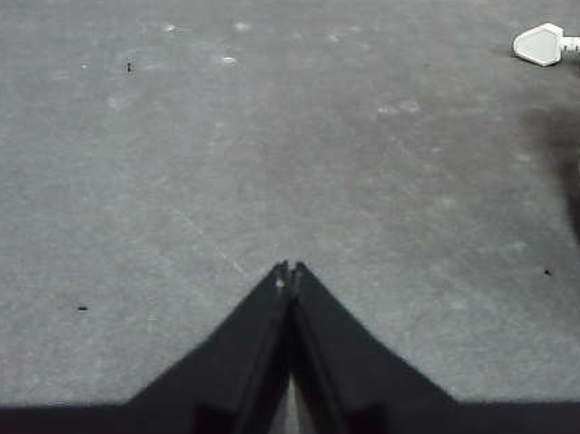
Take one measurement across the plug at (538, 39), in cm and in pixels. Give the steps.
True size ≈ 3.0 cm
Edge pixels: (538, 26), (538, 63)
Size in pixels = 63 − 26 = 37 px
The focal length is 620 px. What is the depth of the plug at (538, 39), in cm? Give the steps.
Distance = focal length × true size / size in pixels = 620 × 3.0 / 37 = 50.3 cm
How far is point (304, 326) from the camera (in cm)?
10.0
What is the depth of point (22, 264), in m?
0.29
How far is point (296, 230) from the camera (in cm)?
32.4
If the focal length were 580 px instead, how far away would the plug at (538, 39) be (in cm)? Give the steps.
Distance = focal length × true size / size in pixels = 580 × 3.0 / 37 = 47.0 cm
